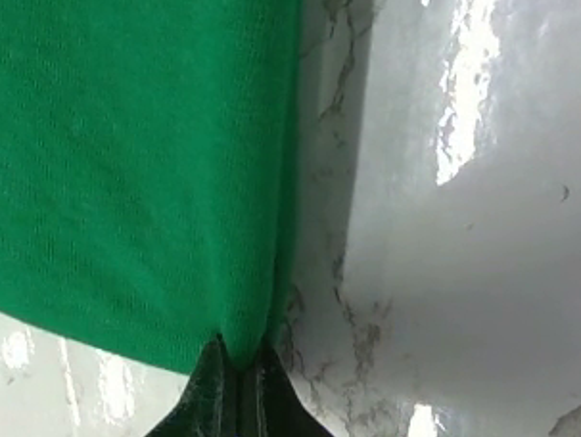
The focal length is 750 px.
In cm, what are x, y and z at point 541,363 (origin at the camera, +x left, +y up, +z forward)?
(-3.8, -2.2, 11.4)

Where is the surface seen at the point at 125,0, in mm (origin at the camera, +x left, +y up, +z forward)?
(28, 36, 125)

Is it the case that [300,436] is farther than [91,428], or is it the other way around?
[91,428]

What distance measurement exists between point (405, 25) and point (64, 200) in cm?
8.3

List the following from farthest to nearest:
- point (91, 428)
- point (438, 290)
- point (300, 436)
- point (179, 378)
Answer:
point (91, 428), point (179, 378), point (438, 290), point (300, 436)

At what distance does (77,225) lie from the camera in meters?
0.155

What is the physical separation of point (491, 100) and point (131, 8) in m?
0.061

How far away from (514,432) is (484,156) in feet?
0.154

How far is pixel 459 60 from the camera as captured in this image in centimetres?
10.3

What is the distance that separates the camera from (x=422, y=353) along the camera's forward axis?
0.126m

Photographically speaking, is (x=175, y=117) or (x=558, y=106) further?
(x=175, y=117)

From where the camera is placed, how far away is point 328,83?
116mm

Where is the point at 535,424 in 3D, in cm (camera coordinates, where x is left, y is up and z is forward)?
(-3.9, -3.3, 11.9)

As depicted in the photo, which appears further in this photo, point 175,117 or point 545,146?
point 175,117

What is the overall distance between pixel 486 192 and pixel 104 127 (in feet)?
0.234

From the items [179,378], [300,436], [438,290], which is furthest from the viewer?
[179,378]

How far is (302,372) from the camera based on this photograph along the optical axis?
14.5 cm

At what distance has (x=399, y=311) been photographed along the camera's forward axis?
12.6 cm

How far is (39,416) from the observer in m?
0.219

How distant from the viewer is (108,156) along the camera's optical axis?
142 millimetres

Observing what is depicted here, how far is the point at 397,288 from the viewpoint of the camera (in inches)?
4.89

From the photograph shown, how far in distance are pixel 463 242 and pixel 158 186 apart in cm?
5.7
